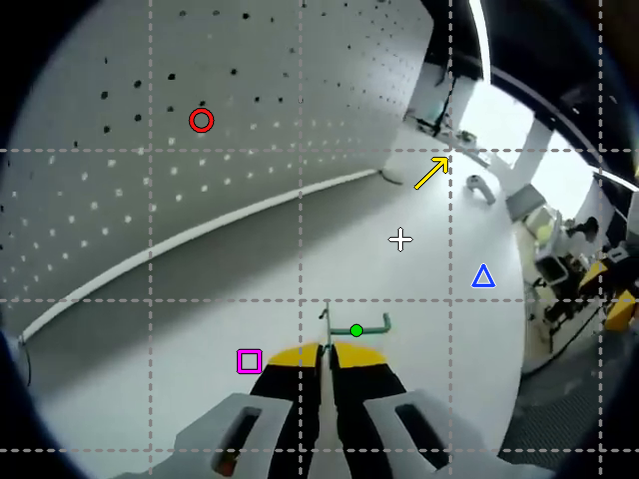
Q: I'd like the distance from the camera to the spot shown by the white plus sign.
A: 0.259 m
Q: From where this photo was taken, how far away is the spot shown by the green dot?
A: 0.158 m
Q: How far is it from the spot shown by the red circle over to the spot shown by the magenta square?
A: 0.181 m
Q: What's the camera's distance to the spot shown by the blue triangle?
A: 0.248 m
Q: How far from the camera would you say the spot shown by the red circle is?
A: 0.123 m
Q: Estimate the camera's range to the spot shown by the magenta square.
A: 0.123 m
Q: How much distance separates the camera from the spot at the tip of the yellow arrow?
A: 0.805 m
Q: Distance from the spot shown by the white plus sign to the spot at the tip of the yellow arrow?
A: 0.816 m
